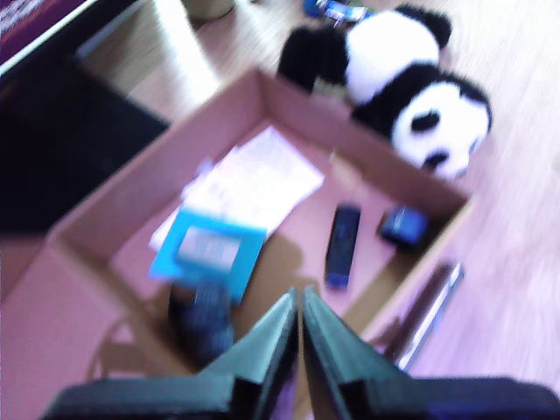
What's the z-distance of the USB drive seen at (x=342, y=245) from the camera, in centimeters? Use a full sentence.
Relative to the camera, the USB drive seen at (x=342, y=245) sits at a depth of 30.0 cm.

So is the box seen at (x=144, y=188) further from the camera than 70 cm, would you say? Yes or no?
no

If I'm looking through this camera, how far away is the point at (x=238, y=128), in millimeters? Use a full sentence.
The point at (x=238, y=128) appears at a camera distance of 347 mm.

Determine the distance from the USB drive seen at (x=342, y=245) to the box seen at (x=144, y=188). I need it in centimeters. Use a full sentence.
distance from the USB drive seen at (x=342, y=245) to the box seen at (x=144, y=188) is roughly 15.7 cm

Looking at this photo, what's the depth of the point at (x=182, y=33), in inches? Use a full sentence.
The depth of the point at (x=182, y=33) is 17.1 in.

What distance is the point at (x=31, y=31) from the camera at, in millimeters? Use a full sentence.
Relative to the camera, the point at (x=31, y=31) sits at a depth of 246 mm.

